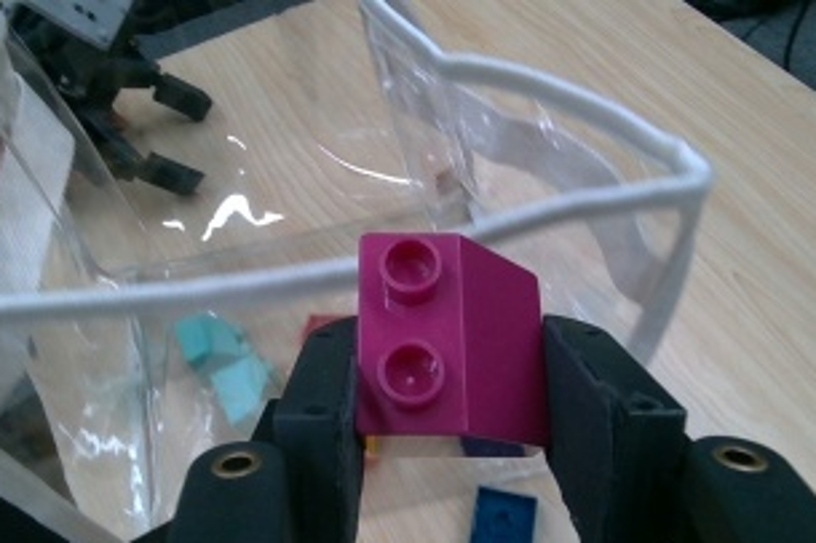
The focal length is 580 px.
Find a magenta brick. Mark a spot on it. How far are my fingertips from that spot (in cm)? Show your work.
Where the fingertips would meet: at (451, 355), depth ≈ 11.2 cm
Magenta brick: at (450, 362), depth ≈ 8.5 cm
Ahead = object depth - fingertip depth = 8.5 - 11.2 = -2.7 cm
Right of the fingertips ≈ -0.2 cm
Down from the fingertips ≈ 0.0 cm
Straight-line distance = √(ahead² + right² + down²) = √((-2.7)² + (-0.2)² + 0.0²) = 2.7 cm
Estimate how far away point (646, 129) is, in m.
0.165
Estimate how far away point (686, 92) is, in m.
0.461
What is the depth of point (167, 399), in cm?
34.6
